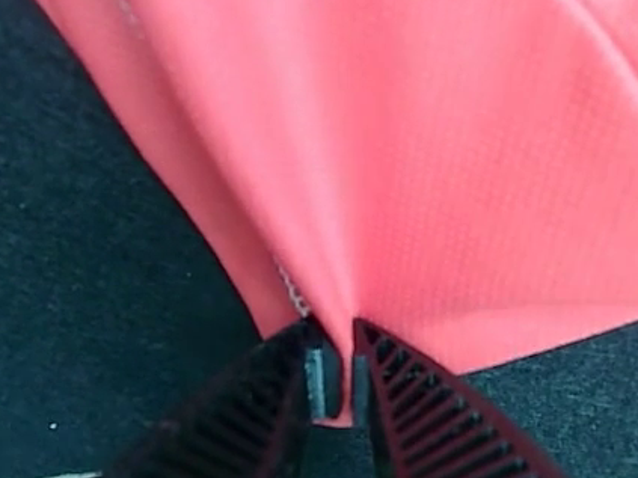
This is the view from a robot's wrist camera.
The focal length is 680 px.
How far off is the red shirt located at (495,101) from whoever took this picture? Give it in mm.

105 mm.

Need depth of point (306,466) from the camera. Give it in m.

0.166 m.

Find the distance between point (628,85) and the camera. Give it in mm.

99 mm.

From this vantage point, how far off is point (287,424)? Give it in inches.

4.1 in.

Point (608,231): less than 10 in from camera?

Yes.

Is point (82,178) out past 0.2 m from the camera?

No.

